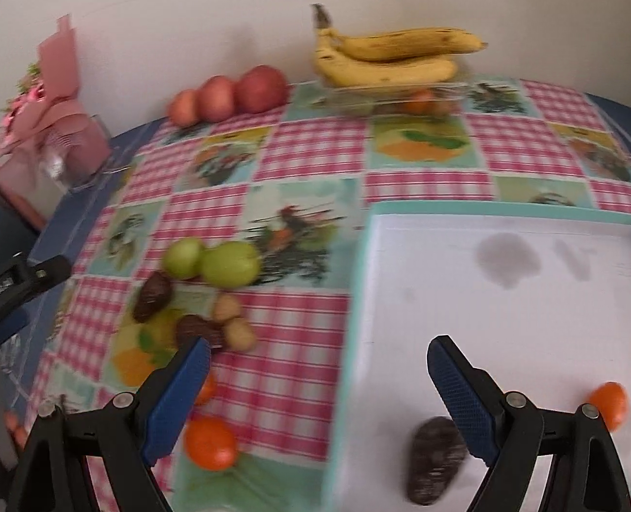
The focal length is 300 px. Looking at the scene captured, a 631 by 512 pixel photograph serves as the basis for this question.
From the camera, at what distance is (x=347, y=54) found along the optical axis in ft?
0.958

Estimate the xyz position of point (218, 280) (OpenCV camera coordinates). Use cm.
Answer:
(-7.6, 1.9, 22.5)

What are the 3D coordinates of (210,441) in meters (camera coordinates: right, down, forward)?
(-0.066, 0.117, 0.153)

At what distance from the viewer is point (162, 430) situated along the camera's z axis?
6.5 centimetres

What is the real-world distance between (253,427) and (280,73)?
1.427 ft

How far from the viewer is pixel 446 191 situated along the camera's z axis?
0.237 meters

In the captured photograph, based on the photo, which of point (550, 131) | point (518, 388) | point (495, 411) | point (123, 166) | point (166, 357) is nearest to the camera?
point (495, 411)

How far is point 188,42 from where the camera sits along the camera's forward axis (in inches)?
15.32

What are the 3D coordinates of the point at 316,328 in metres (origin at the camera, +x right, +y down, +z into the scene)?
(0.001, 0.052, 0.209)

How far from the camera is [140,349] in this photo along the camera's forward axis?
23.5 centimetres

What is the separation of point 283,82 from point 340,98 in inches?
5.24

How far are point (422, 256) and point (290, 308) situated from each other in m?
0.107

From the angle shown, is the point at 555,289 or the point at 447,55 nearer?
the point at 555,289

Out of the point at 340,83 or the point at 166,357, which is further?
the point at 340,83

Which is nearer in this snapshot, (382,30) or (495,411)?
(495,411)

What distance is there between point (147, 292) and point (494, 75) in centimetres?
53.7

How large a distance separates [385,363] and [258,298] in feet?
0.365

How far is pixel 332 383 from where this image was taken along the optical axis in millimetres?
184

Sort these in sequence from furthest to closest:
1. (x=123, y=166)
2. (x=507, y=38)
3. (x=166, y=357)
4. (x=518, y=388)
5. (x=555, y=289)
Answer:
1. (x=123, y=166)
2. (x=507, y=38)
3. (x=166, y=357)
4. (x=555, y=289)
5. (x=518, y=388)

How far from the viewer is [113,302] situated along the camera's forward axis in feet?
0.900

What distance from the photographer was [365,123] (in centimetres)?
32.3

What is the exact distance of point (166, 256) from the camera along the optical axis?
0.245 m

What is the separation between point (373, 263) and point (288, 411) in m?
0.122
